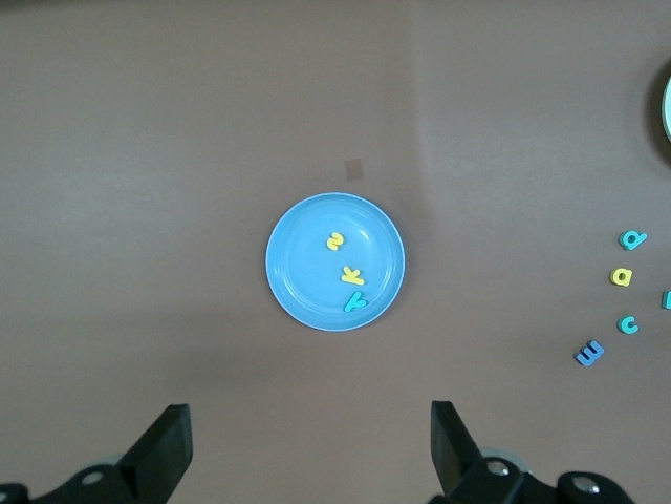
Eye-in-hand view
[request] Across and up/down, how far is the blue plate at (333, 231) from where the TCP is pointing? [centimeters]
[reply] Getting the TCP in line with the blue plate at (333, 231) takes 0.2 cm to the right and 6.1 cm up.
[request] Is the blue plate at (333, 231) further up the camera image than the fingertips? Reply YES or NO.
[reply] YES.
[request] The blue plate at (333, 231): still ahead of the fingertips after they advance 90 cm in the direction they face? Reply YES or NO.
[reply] NO
